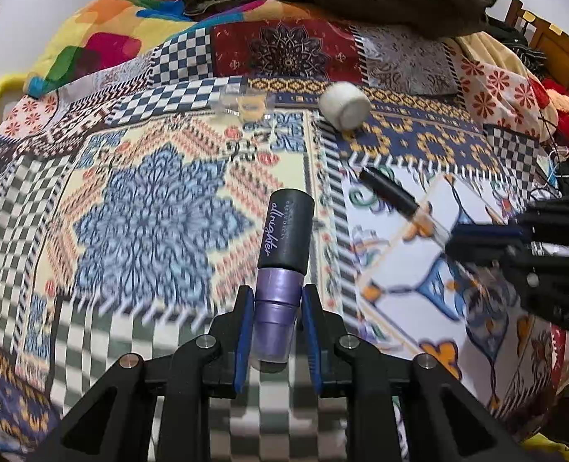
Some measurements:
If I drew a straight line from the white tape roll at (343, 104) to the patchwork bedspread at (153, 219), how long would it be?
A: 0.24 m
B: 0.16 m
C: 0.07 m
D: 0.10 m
B
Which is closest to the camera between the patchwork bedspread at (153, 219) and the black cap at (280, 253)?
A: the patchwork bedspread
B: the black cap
B
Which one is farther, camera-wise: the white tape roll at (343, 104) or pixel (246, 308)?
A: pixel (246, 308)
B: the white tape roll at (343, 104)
B
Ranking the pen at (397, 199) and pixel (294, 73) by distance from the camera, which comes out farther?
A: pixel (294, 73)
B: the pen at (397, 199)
A
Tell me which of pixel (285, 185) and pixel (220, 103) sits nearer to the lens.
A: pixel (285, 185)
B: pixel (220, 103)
A
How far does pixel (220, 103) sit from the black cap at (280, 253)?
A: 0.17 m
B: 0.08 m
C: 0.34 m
A
